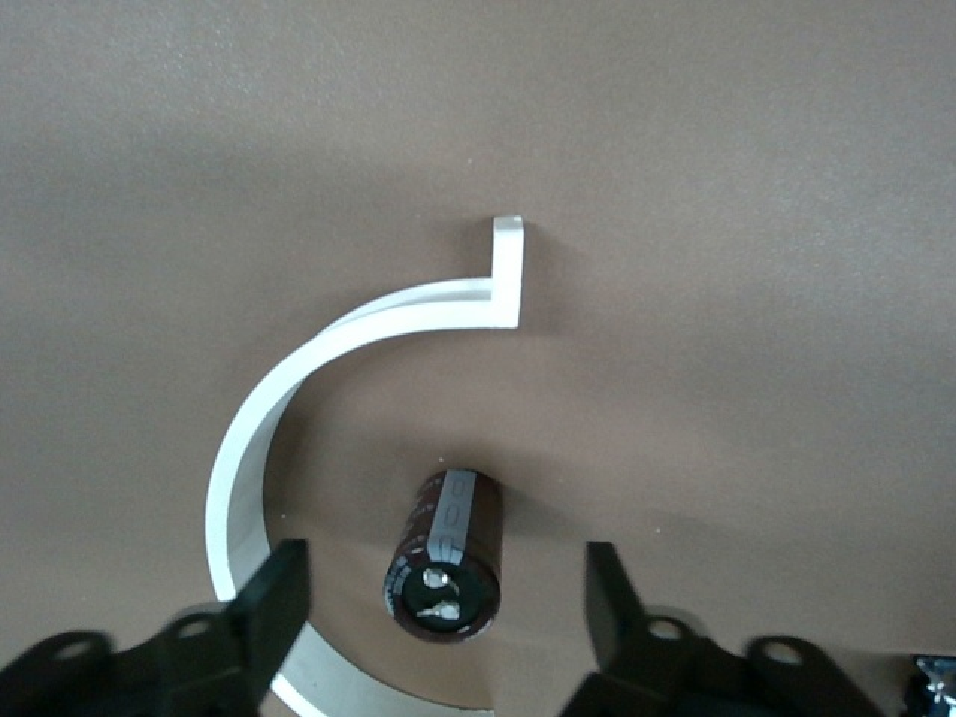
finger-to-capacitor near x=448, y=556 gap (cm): 2.7
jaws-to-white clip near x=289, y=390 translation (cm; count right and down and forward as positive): (-4.2, -5.6, -0.3)
